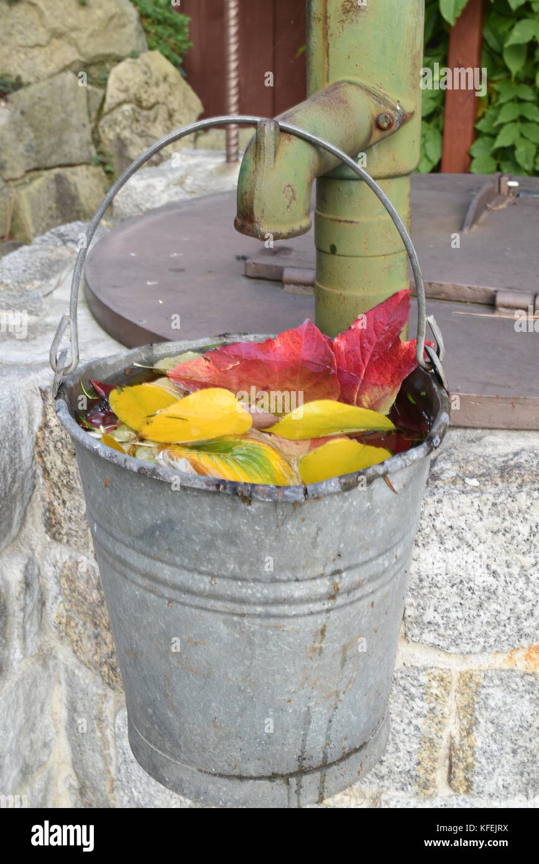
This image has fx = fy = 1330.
How long is the galvanized metal bucket @ (248, 600) please in cm? Roughly is fine.
51
How long is the bucket rim @ (234, 485) please in cm? Roughly is fine.
27
How far is the red autumn leaf @ (268, 368) from me, looking through this camera in cm? Roughly is fine.
106
How far is the galvanized metal bucket @ (248, 600) located from the pump spout @ (301, 161) in cm? Roughly is fine.
33
